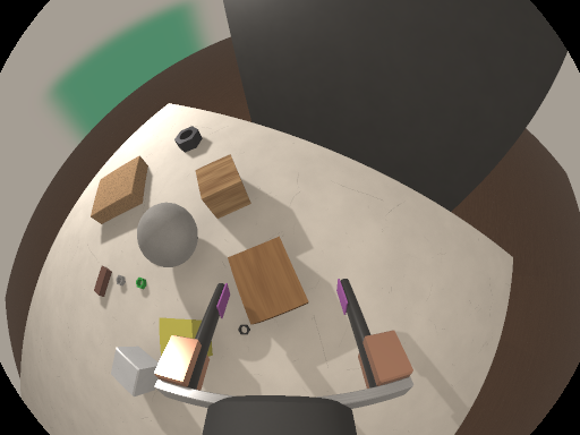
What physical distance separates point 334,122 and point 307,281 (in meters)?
0.49

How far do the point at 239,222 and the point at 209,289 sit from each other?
0.263 ft

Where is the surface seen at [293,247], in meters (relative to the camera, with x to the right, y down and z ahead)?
(0.004, 0.030, 0.202)

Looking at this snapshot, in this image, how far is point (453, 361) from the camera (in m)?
0.12

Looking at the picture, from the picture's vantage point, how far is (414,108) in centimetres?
34.8

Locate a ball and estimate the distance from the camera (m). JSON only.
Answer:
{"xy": [167, 235], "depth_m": 0.153}

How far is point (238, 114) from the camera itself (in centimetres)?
161.5

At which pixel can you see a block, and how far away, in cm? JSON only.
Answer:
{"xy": [266, 281], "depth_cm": 16.0}

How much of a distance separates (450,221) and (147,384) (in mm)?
398

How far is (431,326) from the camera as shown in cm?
14.9

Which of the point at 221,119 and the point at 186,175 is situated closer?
the point at 186,175

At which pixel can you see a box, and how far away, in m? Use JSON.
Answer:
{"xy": [120, 190], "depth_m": 0.225}

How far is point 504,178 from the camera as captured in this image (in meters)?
1.14

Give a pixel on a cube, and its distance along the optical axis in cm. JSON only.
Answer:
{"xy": [222, 187], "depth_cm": 18.9}

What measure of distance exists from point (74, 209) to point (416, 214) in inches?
25.10

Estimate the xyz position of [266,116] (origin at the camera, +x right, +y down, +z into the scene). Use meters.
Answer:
(-0.083, -0.363, 0.656)

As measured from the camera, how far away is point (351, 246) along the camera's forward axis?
19.8cm

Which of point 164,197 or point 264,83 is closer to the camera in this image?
point 164,197

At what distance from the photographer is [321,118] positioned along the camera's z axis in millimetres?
540

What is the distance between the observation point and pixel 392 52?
27.3cm

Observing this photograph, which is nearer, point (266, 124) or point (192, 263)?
point (192, 263)

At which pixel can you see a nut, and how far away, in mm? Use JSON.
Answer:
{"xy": [143, 283], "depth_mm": 184}
